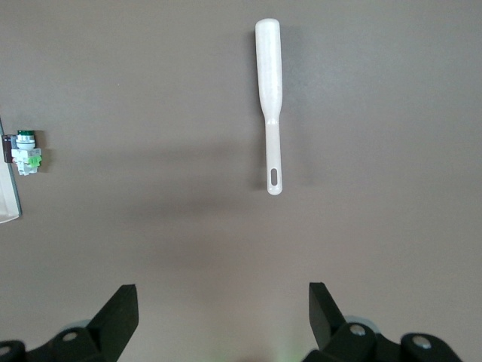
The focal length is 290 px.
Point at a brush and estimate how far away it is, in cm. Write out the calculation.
Position in the image: (270, 91)
Opposite edges: (267, 19), (274, 194)
Size in the image = sqrt((274 - 267)**2 + (194 - 19)**2) = 175 px
True size ~ 27.5 cm
Distance = focal length * true size / size in the image = 290 * 27.5 / 175 = 45.6 cm
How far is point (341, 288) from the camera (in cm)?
60.3
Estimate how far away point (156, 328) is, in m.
0.654
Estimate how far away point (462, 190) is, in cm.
53.9
